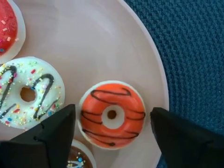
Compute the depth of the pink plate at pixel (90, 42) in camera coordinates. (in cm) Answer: 11.5 cm
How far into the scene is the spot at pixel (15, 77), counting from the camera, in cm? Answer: 8.8 cm
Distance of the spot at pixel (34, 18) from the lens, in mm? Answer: 106 mm
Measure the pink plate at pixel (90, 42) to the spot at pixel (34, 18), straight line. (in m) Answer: 0.044 m
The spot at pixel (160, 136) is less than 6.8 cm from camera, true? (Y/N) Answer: N
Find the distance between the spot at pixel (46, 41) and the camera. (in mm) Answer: 109 mm
